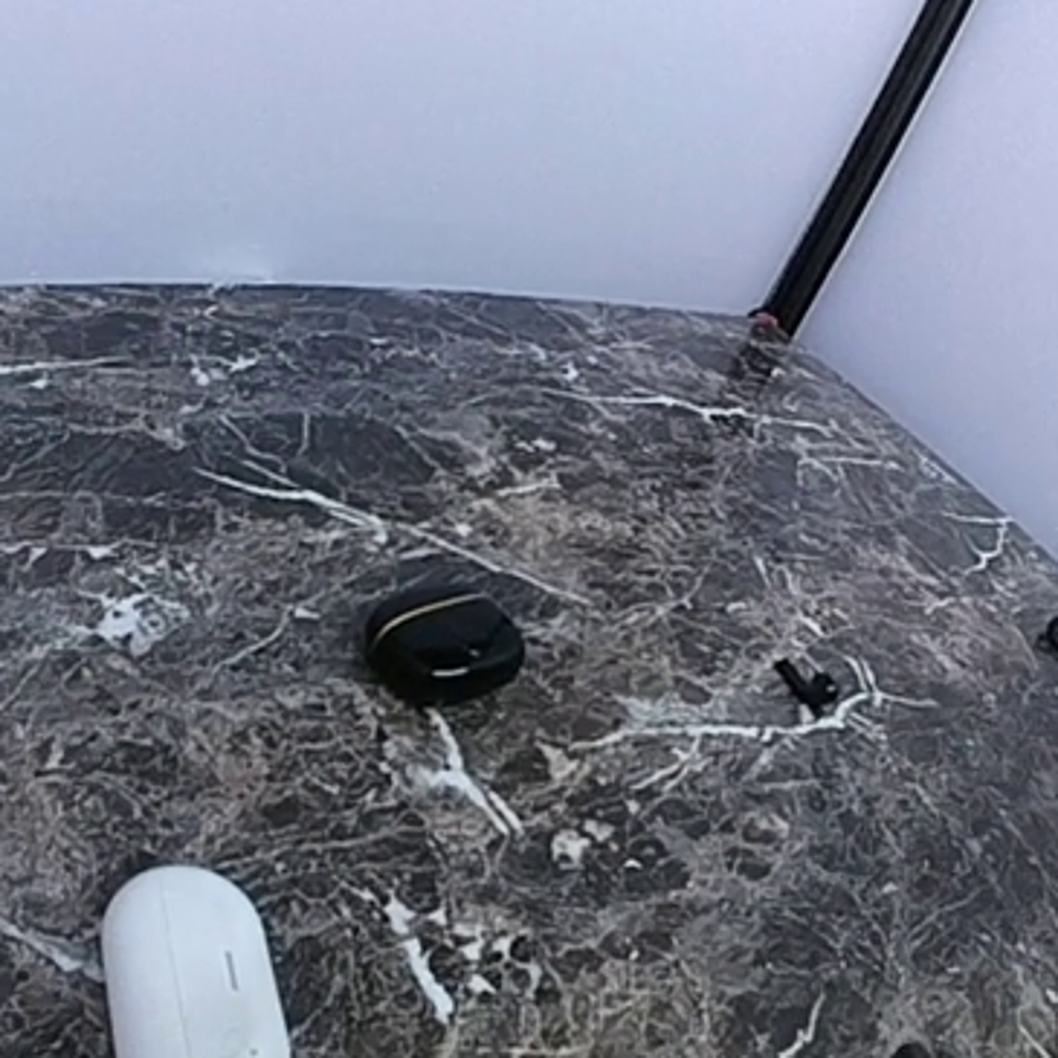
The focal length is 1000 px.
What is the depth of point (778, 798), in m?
0.362
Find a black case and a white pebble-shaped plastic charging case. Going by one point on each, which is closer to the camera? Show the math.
Black case: at (444, 644), depth ≈ 32.7 cm
White pebble-shaped plastic charging case: at (192, 1004), depth ≈ 20.0 cm
Depths: 20.0 < 32.7
Closer: white pebble-shaped plastic charging case
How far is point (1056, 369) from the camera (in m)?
0.748
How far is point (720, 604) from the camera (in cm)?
45.3
